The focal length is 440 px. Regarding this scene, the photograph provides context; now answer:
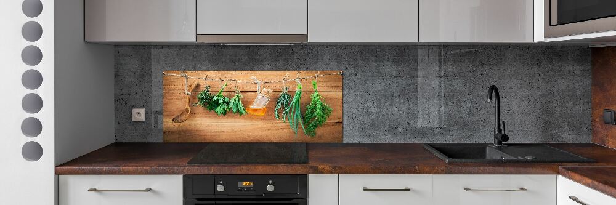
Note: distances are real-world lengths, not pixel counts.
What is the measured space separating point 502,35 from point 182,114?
1683mm

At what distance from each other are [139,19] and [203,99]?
0.54 meters

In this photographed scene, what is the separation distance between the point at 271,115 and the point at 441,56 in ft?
3.21

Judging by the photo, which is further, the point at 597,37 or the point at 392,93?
the point at 392,93

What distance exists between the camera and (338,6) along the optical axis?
207cm

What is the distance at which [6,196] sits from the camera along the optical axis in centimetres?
183

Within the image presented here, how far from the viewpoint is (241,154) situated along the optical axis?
2057 mm

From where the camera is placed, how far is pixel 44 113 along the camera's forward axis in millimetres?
1823

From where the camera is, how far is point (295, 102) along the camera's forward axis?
94.7 inches

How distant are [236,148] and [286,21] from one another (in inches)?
26.7

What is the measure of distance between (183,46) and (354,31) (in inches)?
37.6

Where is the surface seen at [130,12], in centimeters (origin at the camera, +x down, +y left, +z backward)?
(-42, 83, -206)

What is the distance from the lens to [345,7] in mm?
2070

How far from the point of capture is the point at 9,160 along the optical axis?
1826 mm

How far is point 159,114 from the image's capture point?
2445mm

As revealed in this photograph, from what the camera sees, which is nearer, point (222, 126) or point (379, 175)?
point (379, 175)

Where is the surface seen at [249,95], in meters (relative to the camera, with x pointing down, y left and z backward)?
(-0.04, 0.32, -2.43)

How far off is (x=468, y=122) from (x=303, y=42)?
40.8 inches

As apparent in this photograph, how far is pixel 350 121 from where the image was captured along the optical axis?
244 cm

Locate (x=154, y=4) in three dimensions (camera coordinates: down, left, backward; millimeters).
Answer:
(-456, 713, -2068)

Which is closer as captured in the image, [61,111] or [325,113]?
[61,111]
